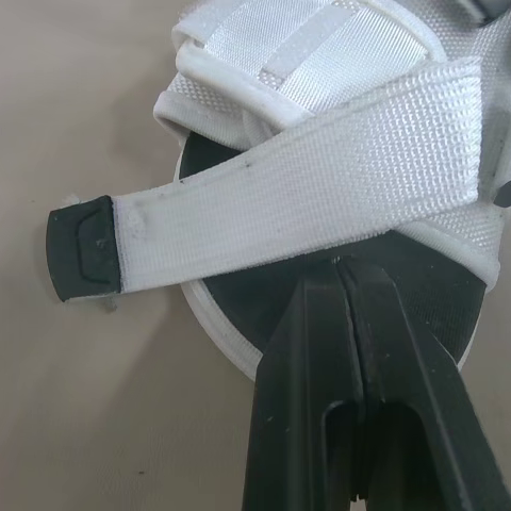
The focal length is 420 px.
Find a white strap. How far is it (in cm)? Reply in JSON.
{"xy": [389, 159], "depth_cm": 8.7}
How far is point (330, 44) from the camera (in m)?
0.102
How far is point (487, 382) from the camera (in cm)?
10.9
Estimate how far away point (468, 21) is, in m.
0.116
